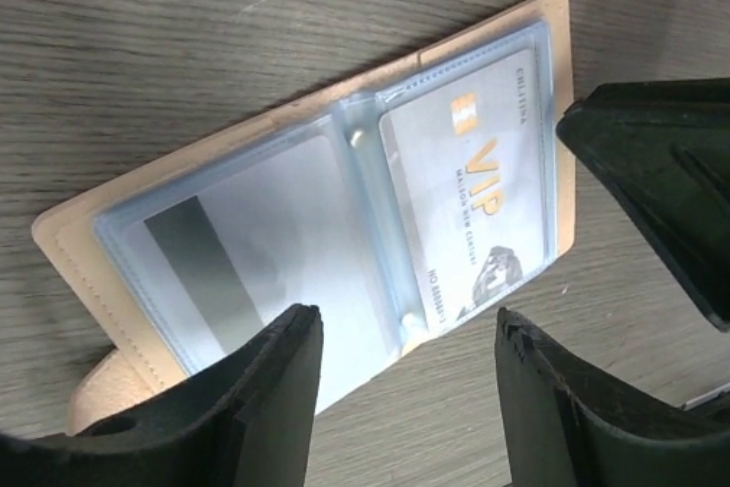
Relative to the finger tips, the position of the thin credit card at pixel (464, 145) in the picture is higher.
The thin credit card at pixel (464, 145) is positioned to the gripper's right.
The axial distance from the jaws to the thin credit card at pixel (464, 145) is 5.1 cm.
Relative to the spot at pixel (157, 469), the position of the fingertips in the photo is higher.
